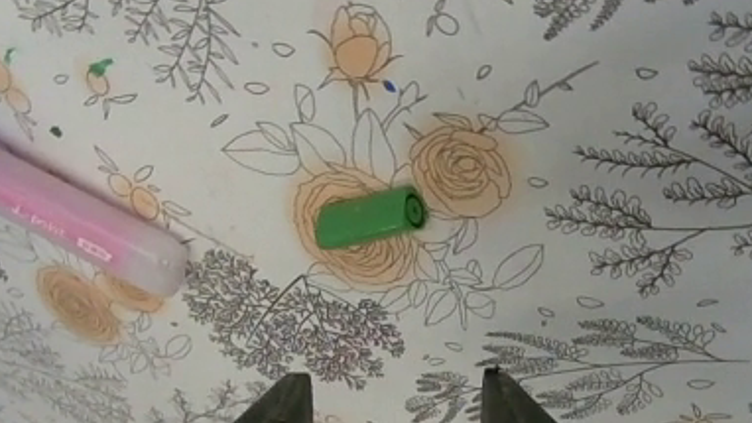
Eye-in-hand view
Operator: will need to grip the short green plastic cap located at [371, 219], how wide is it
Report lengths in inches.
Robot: 0.5 inches.
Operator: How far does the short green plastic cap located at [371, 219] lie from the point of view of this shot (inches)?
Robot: 8.1 inches.
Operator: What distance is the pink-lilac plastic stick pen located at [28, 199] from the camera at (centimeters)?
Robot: 25.2 centimeters.
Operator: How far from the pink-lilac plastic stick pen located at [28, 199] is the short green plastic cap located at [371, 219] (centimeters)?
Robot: 12.4 centimeters.
